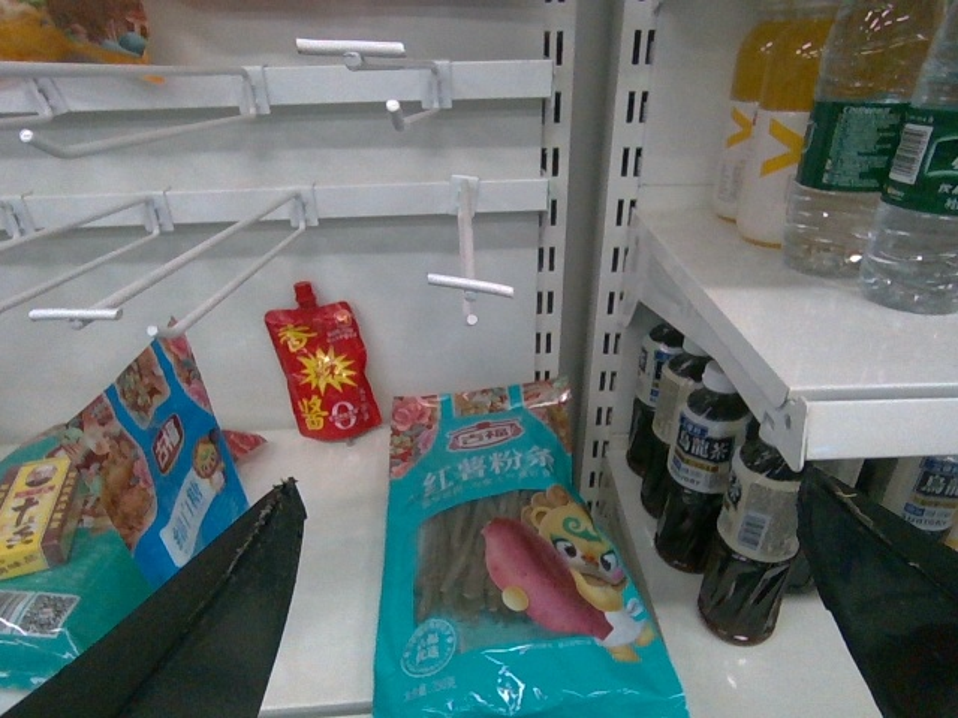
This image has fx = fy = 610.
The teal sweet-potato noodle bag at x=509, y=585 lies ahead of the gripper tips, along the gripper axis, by 219 millimeters.
